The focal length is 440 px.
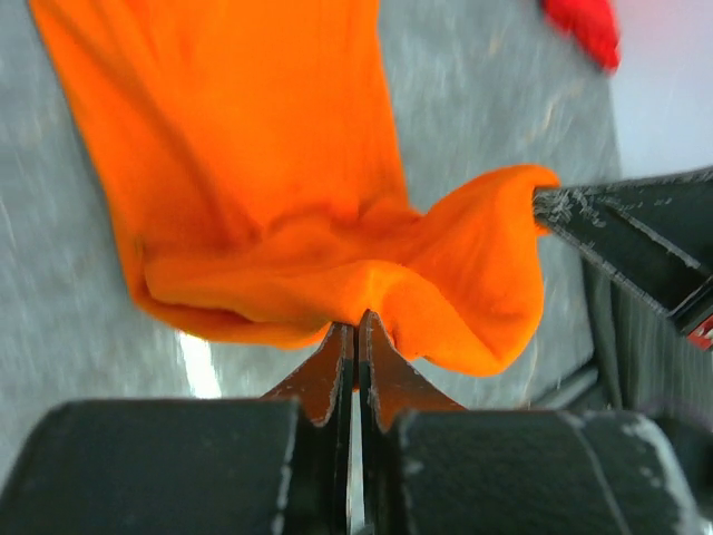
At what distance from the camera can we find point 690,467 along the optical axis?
0.352m

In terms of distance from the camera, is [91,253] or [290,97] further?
[290,97]

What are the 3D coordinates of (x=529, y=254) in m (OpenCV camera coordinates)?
(0.078, -0.007, 0.203)

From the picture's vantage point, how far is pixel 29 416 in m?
0.205

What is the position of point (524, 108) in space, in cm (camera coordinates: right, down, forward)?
(17.5, -17.4, 47.1)

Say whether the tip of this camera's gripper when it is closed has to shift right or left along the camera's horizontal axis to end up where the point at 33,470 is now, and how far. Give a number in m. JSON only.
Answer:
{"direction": "left", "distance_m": 0.022}

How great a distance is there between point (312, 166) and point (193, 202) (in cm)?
8.6

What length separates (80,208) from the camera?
22.0 centimetres

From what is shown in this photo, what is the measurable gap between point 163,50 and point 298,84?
0.087 m

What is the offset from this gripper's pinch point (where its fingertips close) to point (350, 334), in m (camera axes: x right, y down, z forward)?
(-0.002, -0.001, -0.029)

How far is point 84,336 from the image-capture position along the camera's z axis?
219 millimetres

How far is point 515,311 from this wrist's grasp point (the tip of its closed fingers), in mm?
79

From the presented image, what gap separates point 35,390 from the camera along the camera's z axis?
0.206 meters

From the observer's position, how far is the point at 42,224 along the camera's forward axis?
21.0 centimetres

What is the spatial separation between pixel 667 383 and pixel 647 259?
505 mm

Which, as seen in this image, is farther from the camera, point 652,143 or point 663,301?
point 652,143

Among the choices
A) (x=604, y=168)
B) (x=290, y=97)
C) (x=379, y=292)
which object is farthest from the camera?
(x=604, y=168)

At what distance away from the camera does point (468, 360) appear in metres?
0.167

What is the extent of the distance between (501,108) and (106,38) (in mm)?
358

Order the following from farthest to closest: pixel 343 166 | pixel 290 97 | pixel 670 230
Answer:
1. pixel 343 166
2. pixel 290 97
3. pixel 670 230

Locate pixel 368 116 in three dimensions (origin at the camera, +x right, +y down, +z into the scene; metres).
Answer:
(0.004, -0.115, 0.326)

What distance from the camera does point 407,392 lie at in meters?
0.080

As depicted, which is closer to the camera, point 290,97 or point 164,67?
point 164,67

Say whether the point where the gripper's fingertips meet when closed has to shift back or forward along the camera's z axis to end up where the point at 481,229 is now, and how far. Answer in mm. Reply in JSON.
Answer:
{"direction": "forward", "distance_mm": 53}

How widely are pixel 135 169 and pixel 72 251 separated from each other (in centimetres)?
5.2

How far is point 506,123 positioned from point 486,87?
1.70 inches

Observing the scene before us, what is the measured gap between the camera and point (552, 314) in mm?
490
